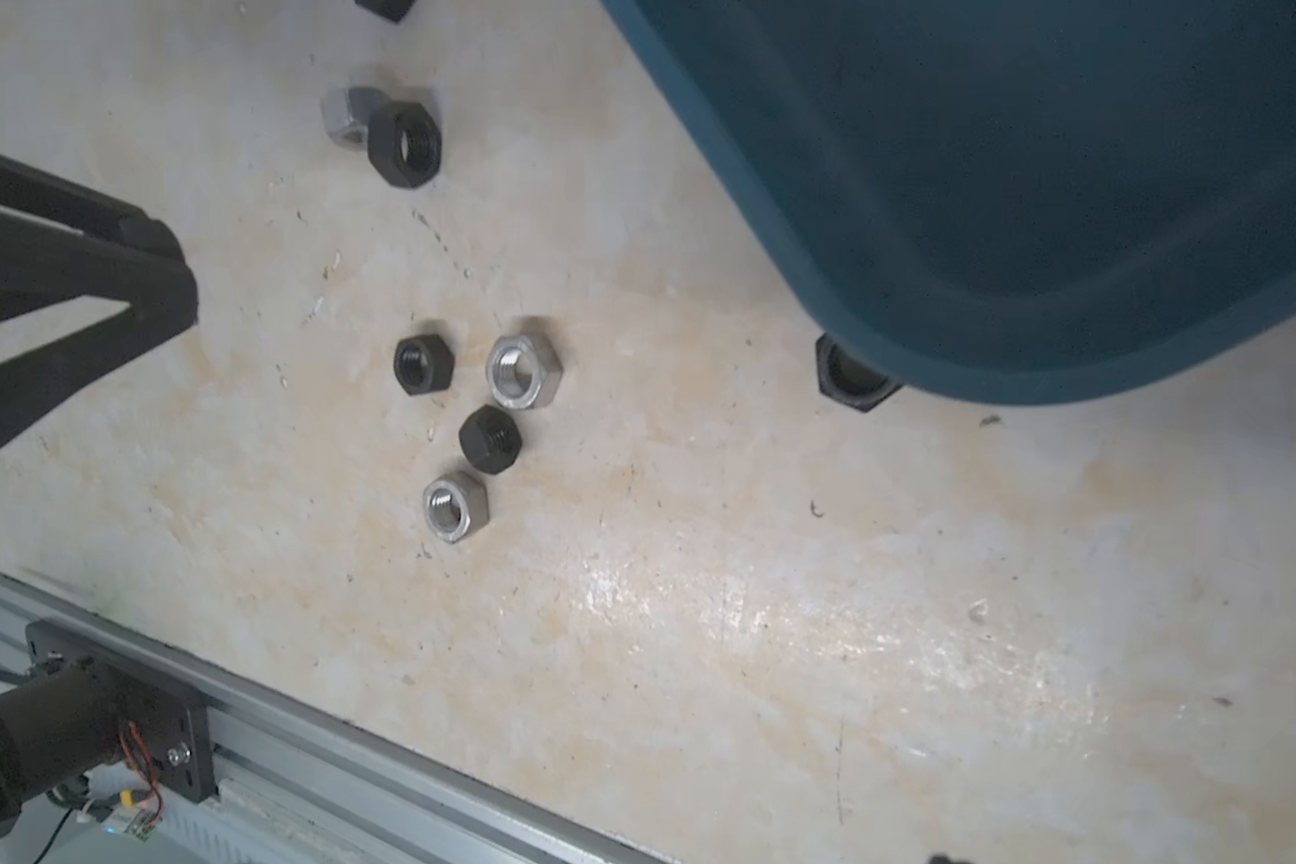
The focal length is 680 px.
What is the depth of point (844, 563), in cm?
20.6
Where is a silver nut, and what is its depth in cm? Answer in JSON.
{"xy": [526, 366], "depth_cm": 24.5}
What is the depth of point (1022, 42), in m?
0.157
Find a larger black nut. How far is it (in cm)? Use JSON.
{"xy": [405, 136], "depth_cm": 23.5}
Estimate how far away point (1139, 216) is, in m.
0.153
